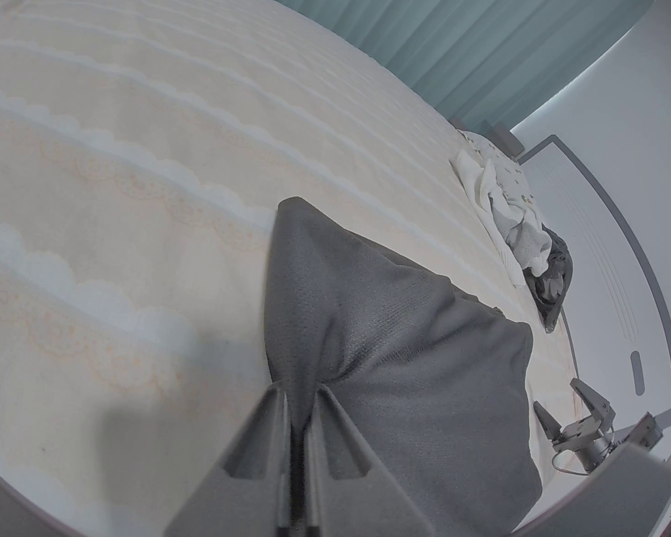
the spot at pixel (262, 256) → the spot at pixel (154, 183) length (inches) = 2.8
the spot at pixel (183, 401) observed depth (inches) = 2.7
measured distance the spot at pixel (247, 192) to the spot at pixel (105, 367) (inches) = 4.5
depth order the spot at pixel (262, 256) vs the spot at pixel (215, 290) - farther = spot at pixel (262, 256)
farther from camera (the spot at pixel (105, 367) vs the spot at pixel (247, 192)) = spot at pixel (247, 192)
the spot at pixel (289, 64) compared to the spot at pixel (154, 183), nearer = spot at pixel (154, 183)
Euclidean distance the spot at pixel (215, 290) to the spot at pixel (183, 401) (inches) = 1.9
